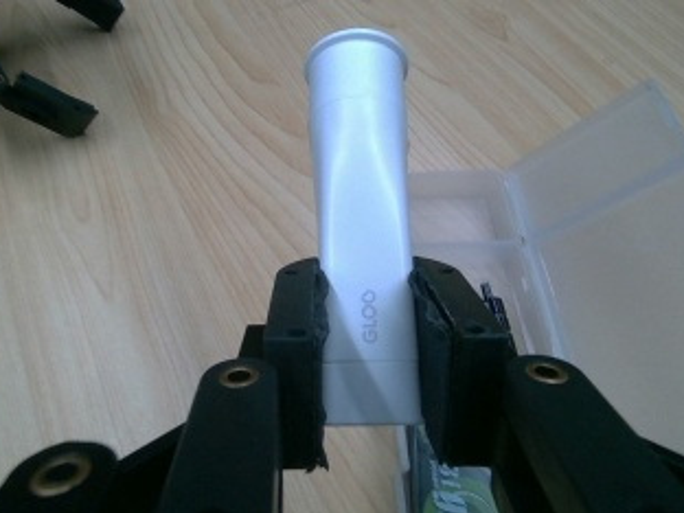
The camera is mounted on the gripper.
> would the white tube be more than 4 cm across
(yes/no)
no
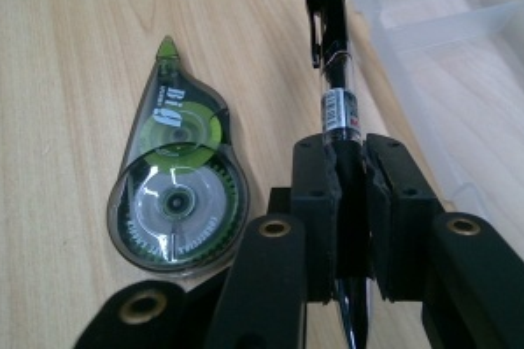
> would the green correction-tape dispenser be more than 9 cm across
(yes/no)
no
